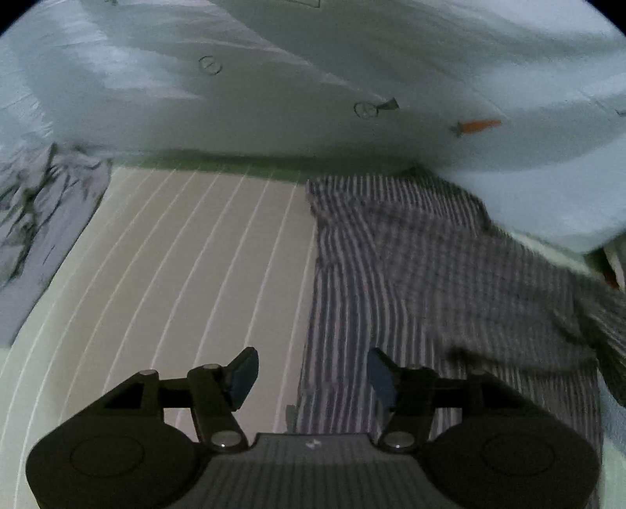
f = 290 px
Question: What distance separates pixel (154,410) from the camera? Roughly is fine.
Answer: 0.07 m.

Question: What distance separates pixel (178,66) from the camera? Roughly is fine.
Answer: 0.24 m.

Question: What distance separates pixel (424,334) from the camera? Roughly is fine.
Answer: 0.21 m.

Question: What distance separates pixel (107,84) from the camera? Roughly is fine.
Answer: 0.25 m.

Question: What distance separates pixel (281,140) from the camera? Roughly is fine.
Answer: 0.34 m.

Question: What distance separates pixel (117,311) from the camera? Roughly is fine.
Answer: 0.24 m.

